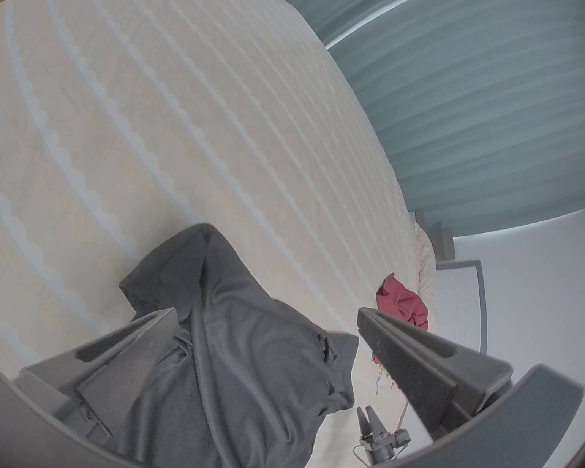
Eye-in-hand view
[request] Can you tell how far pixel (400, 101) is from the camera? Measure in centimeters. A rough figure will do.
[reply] 101 centimetres
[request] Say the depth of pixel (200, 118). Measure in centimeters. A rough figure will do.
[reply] 22 centimetres
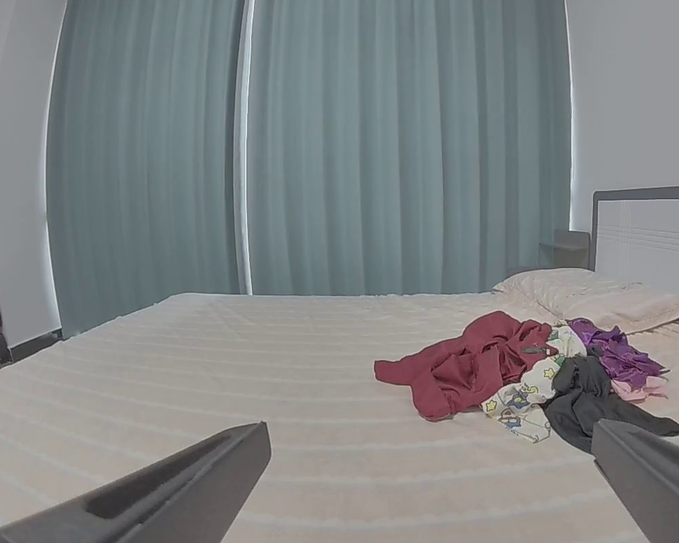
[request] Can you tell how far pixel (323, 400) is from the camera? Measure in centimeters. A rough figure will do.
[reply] 71 centimetres
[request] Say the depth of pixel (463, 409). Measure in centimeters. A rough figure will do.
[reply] 61 centimetres
